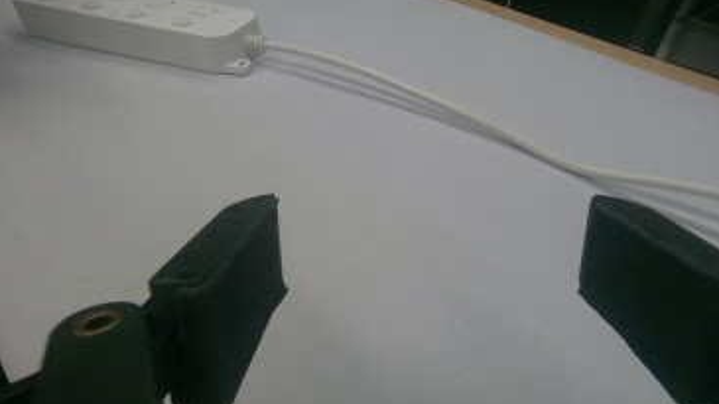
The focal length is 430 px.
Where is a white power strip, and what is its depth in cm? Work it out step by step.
Location: (158, 28)
Edge pixels: (13, 2), (244, 44)
Span in pixels = √((244 - 13)² + (44 - 2)²) = 235 px
Physical span ≈ 19.7 cm
Depth = focal length × physical span / span in pixels = 430 × 19.7 / 235 = 36.0 cm
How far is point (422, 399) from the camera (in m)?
0.16
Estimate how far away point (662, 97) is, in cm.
37.9
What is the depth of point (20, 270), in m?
0.19
